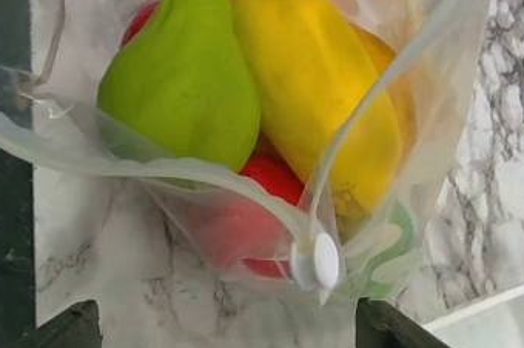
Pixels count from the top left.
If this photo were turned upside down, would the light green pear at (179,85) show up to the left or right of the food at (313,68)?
right
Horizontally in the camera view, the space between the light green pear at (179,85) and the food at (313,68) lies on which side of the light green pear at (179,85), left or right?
right
